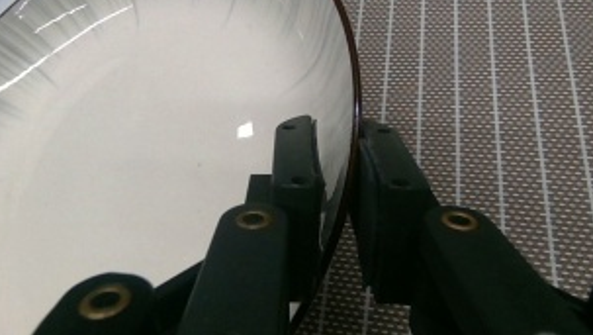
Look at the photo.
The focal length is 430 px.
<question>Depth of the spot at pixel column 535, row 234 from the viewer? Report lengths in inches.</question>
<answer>Approximately 5.0 inches</answer>
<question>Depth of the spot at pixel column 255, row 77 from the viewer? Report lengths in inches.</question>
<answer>Approximately 5.9 inches</answer>
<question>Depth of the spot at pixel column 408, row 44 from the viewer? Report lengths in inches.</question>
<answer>Approximately 6.5 inches</answer>
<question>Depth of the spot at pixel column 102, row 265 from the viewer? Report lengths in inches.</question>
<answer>Approximately 5.9 inches</answer>
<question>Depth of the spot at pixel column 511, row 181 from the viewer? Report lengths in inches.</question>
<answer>Approximately 5.3 inches</answer>
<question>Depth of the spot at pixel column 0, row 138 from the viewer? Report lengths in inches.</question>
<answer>Approximately 7.0 inches</answer>
